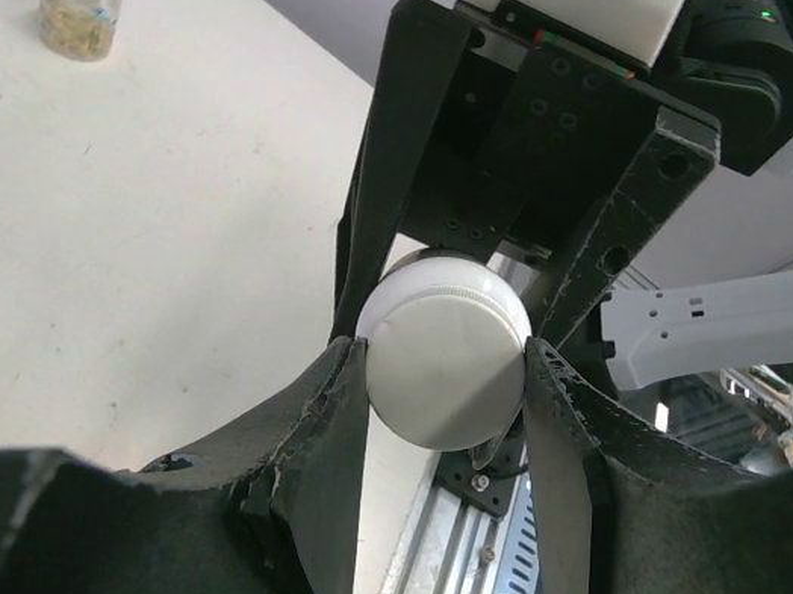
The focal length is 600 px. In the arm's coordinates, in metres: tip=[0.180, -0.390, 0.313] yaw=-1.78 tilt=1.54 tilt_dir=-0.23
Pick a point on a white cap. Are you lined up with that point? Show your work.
White cap: pixel (445, 327)
Going straight down, the gripper lands at: (448, 351)
Gap right in the picture ≈ -0.007 m
Gap up in the picture ≈ 0.000 m
Picture right, in the arm's axes = (cos(yaw), sin(yaw)) = (cos(-1.78), sin(-1.78)) = (-0.208, -0.978)
Picture up, in the arm's axes = (-sin(yaw), cos(yaw)) = (0.978, -0.208)
Move = gap right × picture right + gap up × picture up = -0.007 × (-0.208, -0.978) + 0.000 × (0.978, -0.208) = (0.001, 0.007) m
Goal = tip + move = (0.180, -0.390) + (0.001, 0.007) = (0.181, -0.383) m
Length of the move = √(0.001² + 0.007²) = 0.007 m
Lined up (within 0.02 m)? 0.007 < 0.02, so yes
